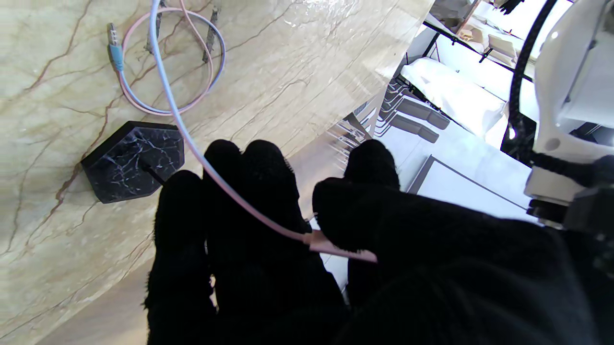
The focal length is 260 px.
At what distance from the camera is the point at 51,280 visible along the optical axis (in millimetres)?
271

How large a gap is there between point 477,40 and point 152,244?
2420 mm

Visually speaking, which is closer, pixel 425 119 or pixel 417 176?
pixel 417 176

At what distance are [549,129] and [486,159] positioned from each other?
1096 millimetres

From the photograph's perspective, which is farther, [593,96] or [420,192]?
[420,192]

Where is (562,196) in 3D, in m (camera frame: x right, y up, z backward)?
(0.134, -0.012, -0.135)

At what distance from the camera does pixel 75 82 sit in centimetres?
17.8

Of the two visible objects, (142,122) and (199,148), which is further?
(199,148)

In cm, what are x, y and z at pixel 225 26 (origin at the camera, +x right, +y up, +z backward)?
(-7.7, 13.9, -24.8)

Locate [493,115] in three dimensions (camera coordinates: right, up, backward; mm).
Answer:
(2925, 891, -4080)

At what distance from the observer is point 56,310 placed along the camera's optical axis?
306 millimetres

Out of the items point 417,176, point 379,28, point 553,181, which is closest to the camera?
point 553,181

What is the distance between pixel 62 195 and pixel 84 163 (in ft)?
0.124

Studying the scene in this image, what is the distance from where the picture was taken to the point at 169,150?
0.885 ft

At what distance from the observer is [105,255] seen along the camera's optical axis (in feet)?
1.040

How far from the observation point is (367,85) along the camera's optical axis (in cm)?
77.0

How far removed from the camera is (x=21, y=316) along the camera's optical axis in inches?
10.54

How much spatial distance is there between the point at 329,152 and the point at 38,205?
2.191 feet

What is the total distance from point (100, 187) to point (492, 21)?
334.2 centimetres

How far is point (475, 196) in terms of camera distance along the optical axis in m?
0.905

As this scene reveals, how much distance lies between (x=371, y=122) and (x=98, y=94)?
986 millimetres

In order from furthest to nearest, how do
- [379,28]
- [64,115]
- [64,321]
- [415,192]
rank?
[415,192]
[379,28]
[64,321]
[64,115]

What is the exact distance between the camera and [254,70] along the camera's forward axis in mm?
323
